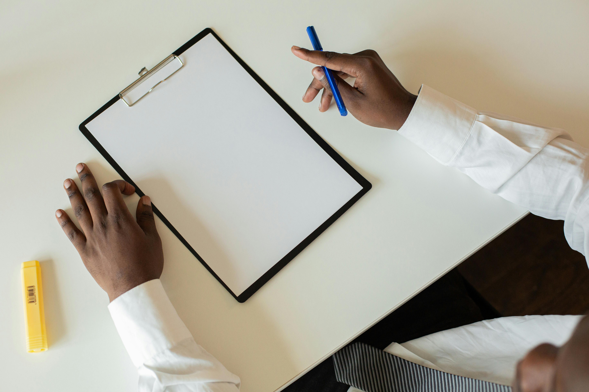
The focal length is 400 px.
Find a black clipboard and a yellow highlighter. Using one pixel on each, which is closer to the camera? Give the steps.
Black clipboard: at (294, 115), depth: about 57.4 cm
Yellow highlighter: at (33, 307), depth: about 49.5 cm
Depths: 49.5 < 57.4
Closer to the camera: yellow highlighter
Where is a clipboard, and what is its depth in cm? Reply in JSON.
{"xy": [225, 162], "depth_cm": 54.7}
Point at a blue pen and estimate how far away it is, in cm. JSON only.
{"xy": [327, 72], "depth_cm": 55.0}
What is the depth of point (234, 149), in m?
0.55
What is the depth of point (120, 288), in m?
0.49
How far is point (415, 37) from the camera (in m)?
0.62
